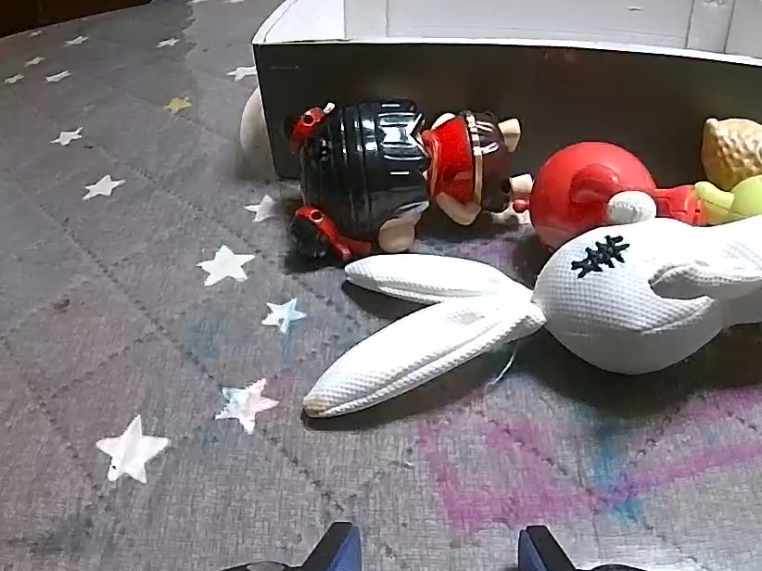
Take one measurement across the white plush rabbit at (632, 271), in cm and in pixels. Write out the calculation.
Real span ≈ 5.6 cm
Edges: (622, 195), (646, 371)
Apparent span = √((646 − 622)² + (371 − 195)²) = 178 px
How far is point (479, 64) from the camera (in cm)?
26.8
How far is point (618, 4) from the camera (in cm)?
40.8
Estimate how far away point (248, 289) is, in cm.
25.9
